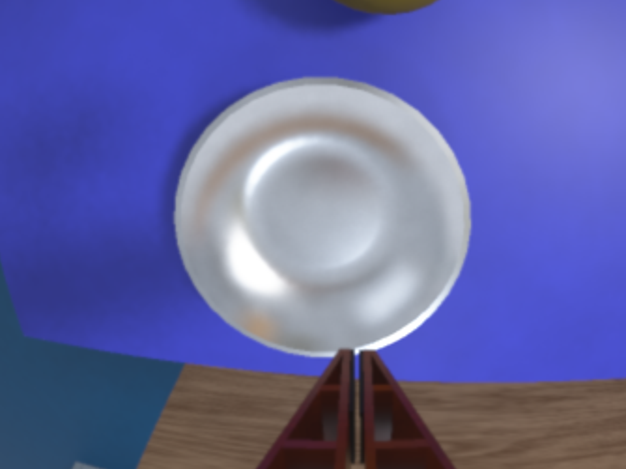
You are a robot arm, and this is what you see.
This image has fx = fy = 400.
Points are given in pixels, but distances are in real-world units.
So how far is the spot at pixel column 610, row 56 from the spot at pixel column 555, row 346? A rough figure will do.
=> 18 cm
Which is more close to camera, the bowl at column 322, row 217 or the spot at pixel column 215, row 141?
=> the spot at pixel column 215, row 141
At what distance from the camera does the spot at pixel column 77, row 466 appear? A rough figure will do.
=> 171 cm
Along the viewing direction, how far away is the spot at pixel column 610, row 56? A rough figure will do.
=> 15 cm
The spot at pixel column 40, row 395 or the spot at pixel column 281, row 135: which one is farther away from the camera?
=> the spot at pixel column 40, row 395
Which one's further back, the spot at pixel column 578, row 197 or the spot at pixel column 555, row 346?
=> the spot at pixel column 555, row 346
